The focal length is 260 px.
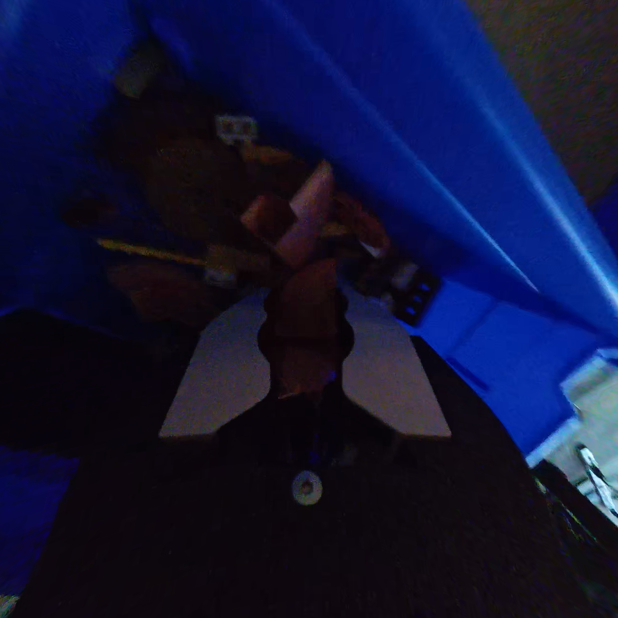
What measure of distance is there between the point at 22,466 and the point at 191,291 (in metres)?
0.171

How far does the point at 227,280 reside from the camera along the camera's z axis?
137 millimetres

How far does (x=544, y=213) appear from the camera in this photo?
6.1 cm

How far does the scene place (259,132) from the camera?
0.384 feet

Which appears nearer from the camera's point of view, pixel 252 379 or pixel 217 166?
pixel 252 379

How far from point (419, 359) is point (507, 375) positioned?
6.2cm

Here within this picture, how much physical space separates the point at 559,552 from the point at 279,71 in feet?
0.411

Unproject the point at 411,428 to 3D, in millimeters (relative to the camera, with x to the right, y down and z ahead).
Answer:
(25, 29, 64)

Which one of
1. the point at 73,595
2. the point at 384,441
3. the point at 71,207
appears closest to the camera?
the point at 73,595

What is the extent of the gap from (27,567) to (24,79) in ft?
0.794

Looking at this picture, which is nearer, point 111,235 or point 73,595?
point 73,595

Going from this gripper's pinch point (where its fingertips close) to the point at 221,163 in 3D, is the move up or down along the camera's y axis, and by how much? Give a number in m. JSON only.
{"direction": "up", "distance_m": 0.057}

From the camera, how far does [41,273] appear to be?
12.5 cm

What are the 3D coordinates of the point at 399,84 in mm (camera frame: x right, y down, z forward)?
(19, -47, 54)

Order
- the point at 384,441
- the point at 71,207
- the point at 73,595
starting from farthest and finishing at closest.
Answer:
the point at 71,207
the point at 384,441
the point at 73,595

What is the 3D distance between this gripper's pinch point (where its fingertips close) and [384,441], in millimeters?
93

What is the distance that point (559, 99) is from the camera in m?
0.147

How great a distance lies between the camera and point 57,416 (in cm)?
9.5

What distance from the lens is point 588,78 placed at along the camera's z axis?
145 mm

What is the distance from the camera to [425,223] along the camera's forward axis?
0.344 ft

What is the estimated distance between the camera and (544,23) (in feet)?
0.433

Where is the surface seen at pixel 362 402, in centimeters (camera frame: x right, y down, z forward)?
(1.4, 2.5, 6.9)

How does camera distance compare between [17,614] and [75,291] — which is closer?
[17,614]

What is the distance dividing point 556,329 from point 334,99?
4.81 inches

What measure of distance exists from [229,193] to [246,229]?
1.8 centimetres

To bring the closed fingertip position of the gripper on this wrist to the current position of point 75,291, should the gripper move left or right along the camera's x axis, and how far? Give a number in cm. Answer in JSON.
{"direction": "left", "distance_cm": 11.8}

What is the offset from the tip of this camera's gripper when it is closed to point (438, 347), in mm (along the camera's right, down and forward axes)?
(74, 32, 2)
